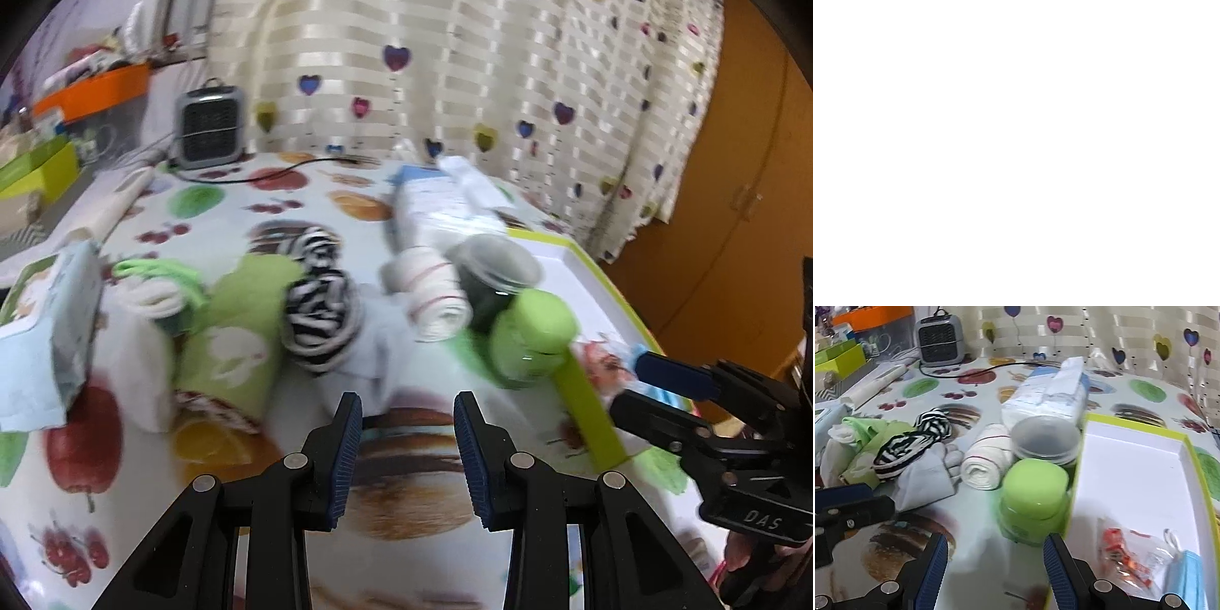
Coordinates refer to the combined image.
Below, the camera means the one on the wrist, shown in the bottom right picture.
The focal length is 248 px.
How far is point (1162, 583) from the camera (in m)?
0.16
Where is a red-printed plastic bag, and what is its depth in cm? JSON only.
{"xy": [1128, 557], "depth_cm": 15.6}
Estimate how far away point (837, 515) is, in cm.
12.7
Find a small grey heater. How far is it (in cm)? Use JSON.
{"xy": [941, 339], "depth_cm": 52.9}
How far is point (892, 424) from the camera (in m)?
0.29
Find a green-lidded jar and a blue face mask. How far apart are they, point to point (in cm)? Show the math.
Green-lidded jar: pixel (1033, 503), depth ≈ 17.5 cm
Blue face mask: pixel (1186, 585), depth ≈ 12.7 cm
Offset in the image plane ≈ 12.9 cm
Depth offset = 17.5 − 12.7 = 4.8 cm
Distance = √(offset in the image plane² + depth offset²) = √(12.9² + 4.8²) = 13.8 cm
